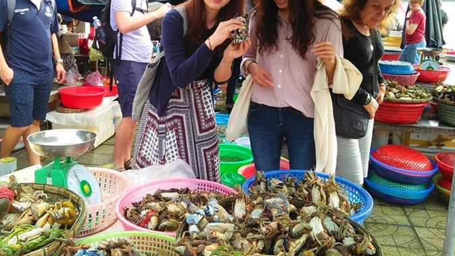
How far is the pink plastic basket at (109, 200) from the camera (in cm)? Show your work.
Edges: (102, 167), (92, 235)
True size ~ 32.6 cm
Size in the image = sqrt((102 - 92)**2 + (235 - 167)**2) = 69 px
Focal length ~ 380 px
Distance = focal length * true size / size in the image = 380 * 32.6 / 69 = 179.5 cm
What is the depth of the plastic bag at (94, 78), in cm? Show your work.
Edges: (84, 81), (103, 81)
True size ~ 30.2 cm
Size in the image = 103 - 84 = 19 px
Distance = focal length * true size / size in the image = 380 * 30.2 / 19 = 604.0 cm
